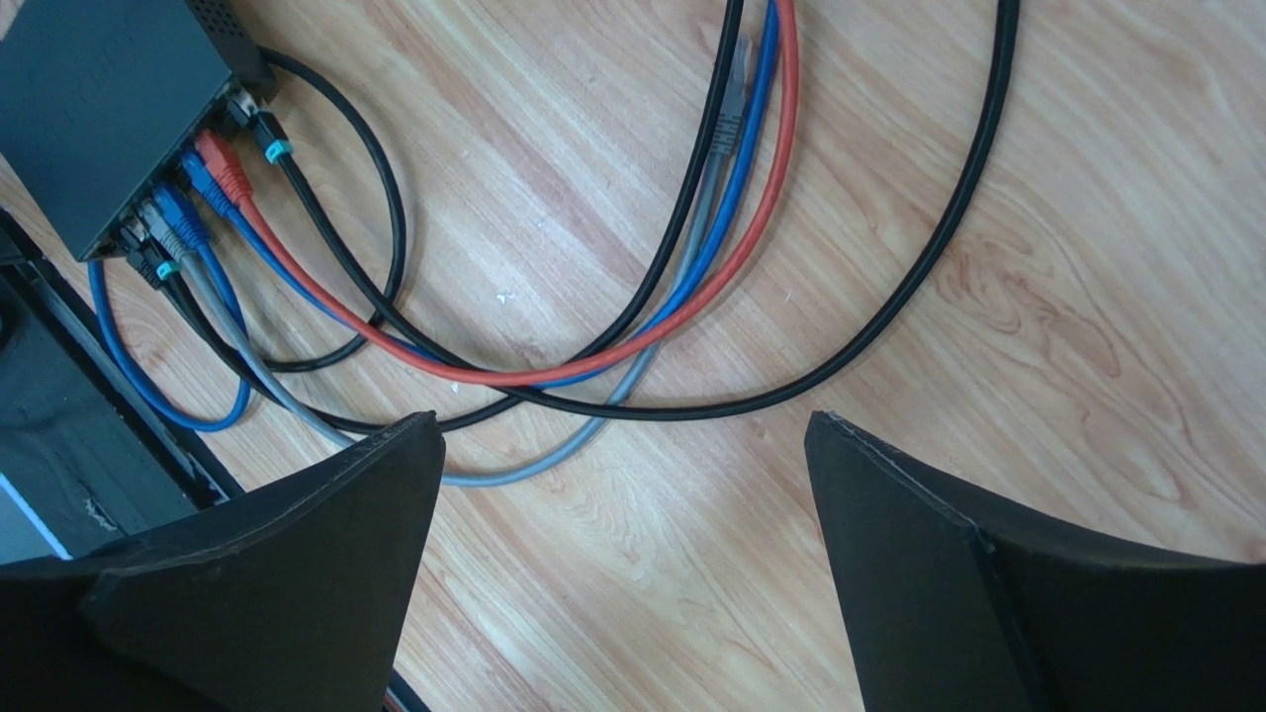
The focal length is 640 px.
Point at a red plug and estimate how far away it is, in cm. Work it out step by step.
Position in the image: (218, 154)
Edge pixels: (203, 132), (248, 200)
Size in the image = sqrt((248 - 203)^2 + (200 - 132)^2) = 82 px
Actual size ≈ 3.8 cm
Distance from the camera = focal length * actual size / size in the image = 640 * 3.8 / 82 = 29.7 cm
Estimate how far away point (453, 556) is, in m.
0.340
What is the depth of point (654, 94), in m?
0.262
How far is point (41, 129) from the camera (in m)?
0.322
